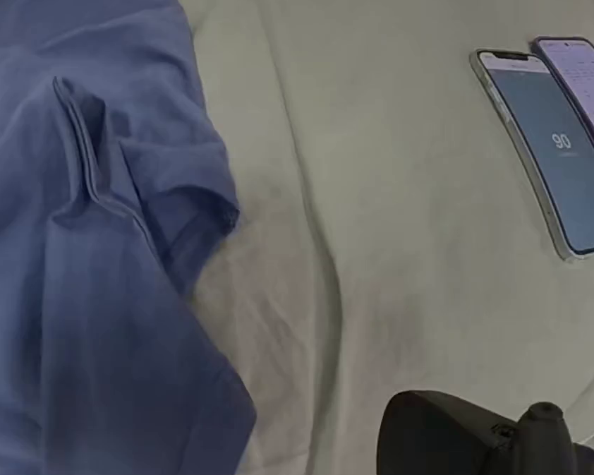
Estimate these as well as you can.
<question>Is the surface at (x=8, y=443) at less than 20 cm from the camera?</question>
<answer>Yes.</answer>
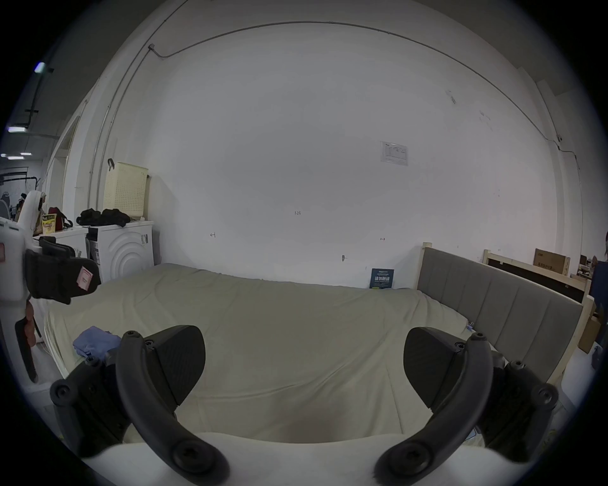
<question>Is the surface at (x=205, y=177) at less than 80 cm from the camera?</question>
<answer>No.</answer>
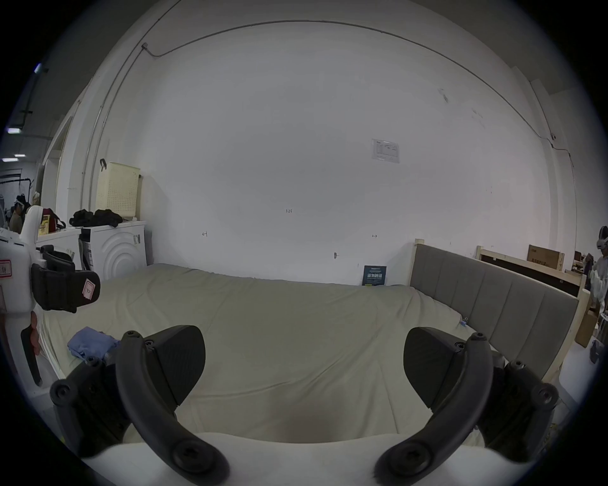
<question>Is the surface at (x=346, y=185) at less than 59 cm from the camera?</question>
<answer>No.</answer>
